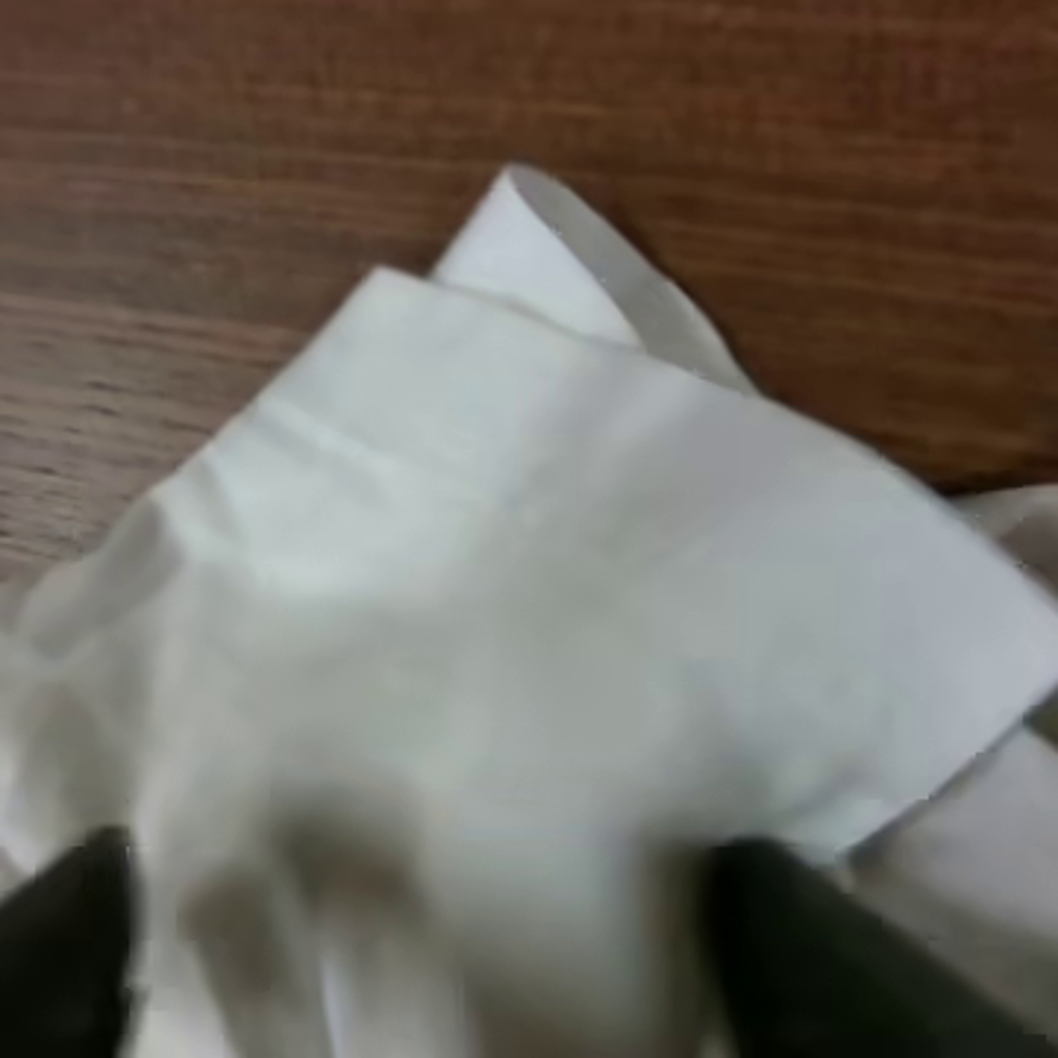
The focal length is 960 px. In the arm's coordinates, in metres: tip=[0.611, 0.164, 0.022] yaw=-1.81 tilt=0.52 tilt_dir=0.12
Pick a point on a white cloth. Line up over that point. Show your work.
White cloth: at (533, 621)
Spot straight below the gripper: (476, 833)
Offset right in the picture ≈ 0.005 m
Offset up in the picture ≈ 0.024 m
Picture right, in the arm's axes = (cos(yaw), sin(yaw)) = (cos(-1.81), sin(-1.81)) = (-0.237, -0.972)
Picture up, in the arm's axes = (-sin(yaw), cos(yaw)) = (0.972, -0.237)
Move = offset right × picture right + offset up × picture up = 0.005 × (-0.237, -0.972) + 0.024 × (0.972, -0.237) = (0.022, -0.011) m
New position = tip + move = (0.611, 0.164) + (0.022, -0.011) = (0.633, 0.153) m
Distance to move = √(0.022² + (-0.011)²) = 0.025 m
Lined up already (within 0.02 m)? 0.025 ≥ 0.02, so no
